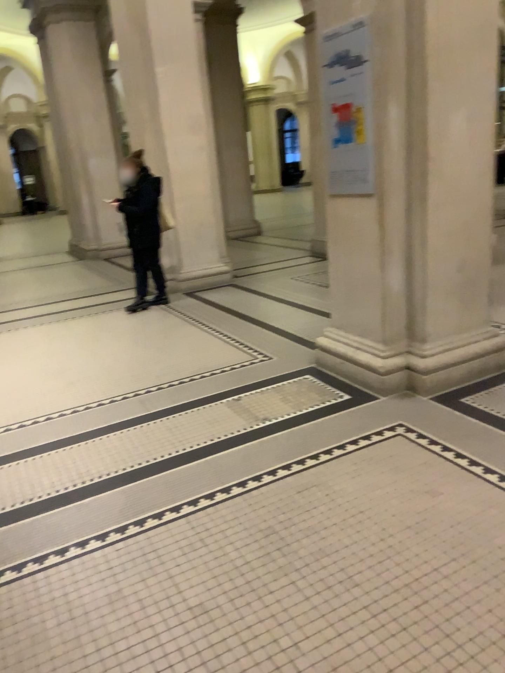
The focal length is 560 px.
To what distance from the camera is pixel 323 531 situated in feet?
7.13

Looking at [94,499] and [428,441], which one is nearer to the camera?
[94,499]

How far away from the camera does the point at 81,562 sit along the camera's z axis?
6.95 ft

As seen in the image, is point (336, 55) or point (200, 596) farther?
point (336, 55)

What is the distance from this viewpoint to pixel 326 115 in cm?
337

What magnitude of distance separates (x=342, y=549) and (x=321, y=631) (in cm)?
38

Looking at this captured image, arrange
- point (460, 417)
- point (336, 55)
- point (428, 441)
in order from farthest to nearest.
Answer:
point (336, 55) > point (460, 417) > point (428, 441)

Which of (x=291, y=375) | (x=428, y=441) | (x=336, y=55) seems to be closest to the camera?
(x=428, y=441)

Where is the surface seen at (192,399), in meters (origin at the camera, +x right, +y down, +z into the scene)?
(-0.38, 0.45, 3.54)

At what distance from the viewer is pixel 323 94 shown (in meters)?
3.34

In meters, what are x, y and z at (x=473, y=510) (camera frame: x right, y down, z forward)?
(0.88, 0.72, 2.19)

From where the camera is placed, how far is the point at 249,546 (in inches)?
83.3

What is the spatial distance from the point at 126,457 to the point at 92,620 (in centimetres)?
110

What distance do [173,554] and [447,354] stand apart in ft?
6.64

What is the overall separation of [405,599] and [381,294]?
1.93 m

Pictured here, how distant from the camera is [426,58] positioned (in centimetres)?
289

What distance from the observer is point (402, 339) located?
11.2 ft

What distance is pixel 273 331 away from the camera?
4738 mm

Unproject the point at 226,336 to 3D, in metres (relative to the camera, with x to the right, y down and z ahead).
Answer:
(-0.21, 0.06, 4.72)

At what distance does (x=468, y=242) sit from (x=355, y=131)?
91 cm

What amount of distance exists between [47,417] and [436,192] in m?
2.68

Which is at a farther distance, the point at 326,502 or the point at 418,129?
the point at 418,129

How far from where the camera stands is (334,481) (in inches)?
98.7
